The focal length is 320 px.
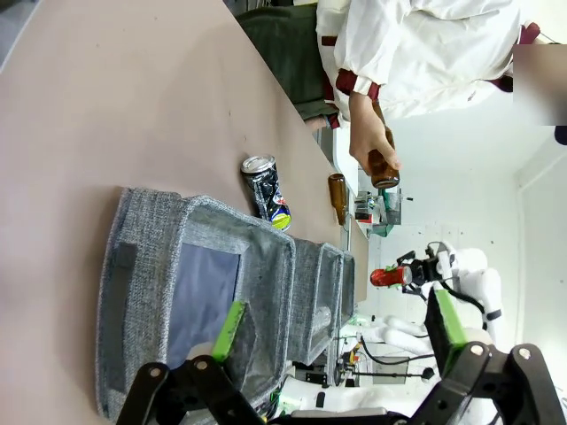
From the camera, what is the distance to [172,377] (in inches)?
3.66

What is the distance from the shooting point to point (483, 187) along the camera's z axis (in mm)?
3317

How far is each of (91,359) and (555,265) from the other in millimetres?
3611

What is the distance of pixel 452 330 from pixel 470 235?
12.683ft

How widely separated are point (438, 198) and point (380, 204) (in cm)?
158.8

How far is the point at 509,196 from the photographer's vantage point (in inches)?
124.91

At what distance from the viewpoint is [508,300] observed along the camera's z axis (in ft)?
9.94

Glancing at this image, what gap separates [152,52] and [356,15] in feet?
1.25

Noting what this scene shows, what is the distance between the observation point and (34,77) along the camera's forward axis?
17.6 cm

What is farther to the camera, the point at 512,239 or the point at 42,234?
the point at 512,239

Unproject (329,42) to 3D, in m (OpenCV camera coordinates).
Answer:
(0.100, -0.382, 0.630)

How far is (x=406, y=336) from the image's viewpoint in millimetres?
1906

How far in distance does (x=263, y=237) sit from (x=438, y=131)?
9.820ft

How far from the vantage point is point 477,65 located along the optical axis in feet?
1.89

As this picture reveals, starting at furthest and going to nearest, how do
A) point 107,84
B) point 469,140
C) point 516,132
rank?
point 469,140 → point 516,132 → point 107,84

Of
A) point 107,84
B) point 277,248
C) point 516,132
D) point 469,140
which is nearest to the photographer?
point 107,84

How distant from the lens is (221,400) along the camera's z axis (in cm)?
8.1

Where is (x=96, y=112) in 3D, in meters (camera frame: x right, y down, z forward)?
(-0.167, -0.093, 0.242)

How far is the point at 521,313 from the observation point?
2.93 metres

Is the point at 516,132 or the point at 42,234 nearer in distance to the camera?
the point at 42,234

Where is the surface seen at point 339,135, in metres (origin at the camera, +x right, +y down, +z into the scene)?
(0.232, -0.337, 1.289)

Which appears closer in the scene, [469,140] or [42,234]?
[42,234]

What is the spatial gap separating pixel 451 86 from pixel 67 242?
0.80 metres
